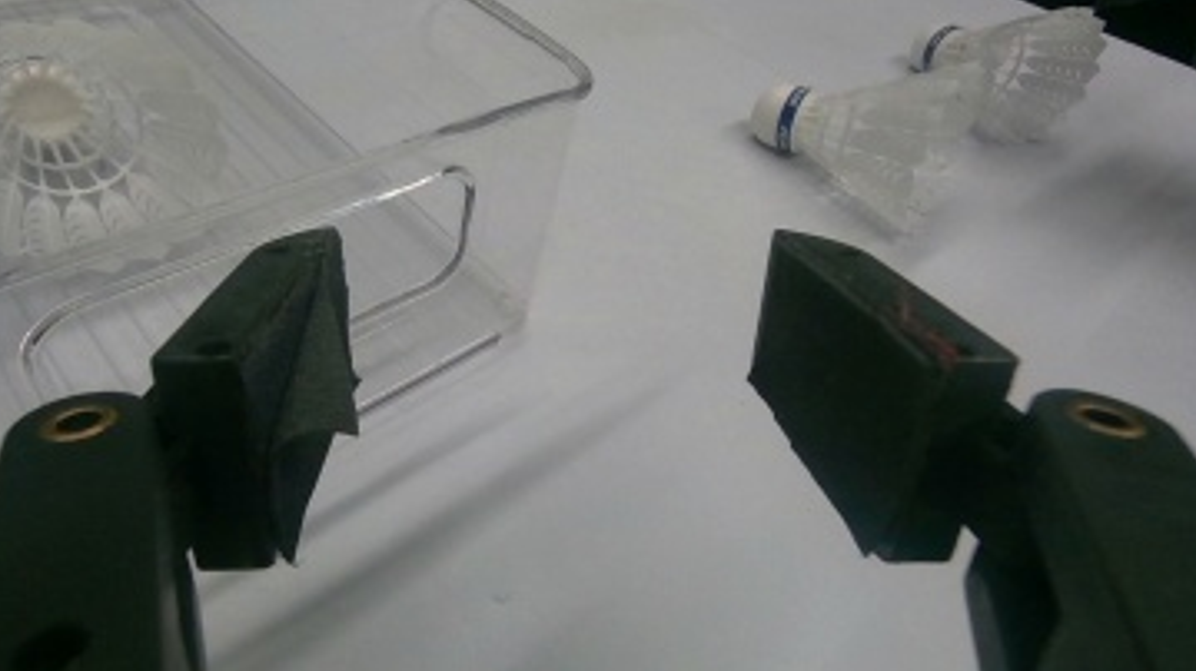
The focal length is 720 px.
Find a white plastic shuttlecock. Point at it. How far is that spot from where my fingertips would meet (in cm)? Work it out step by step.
Where the fingertips would meet: at (551, 298), depth ≈ 10.8 cm
White plastic shuttlecock: at (1034, 54), depth ≈ 34.0 cm
Ahead = object depth - fingertip depth = 34.0 - 10.8 = 23.2 cm
Right of the fingertips ≈ 24.1 cm
Down from the fingertips ≈ -12.6 cm
Total distance = √(ahead² + right² + down²) = √(23.2² + 24.1² + (-12.6)²) = 35.7 cm
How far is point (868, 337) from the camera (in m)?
0.085
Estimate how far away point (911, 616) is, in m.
0.169
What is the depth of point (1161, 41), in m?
0.489
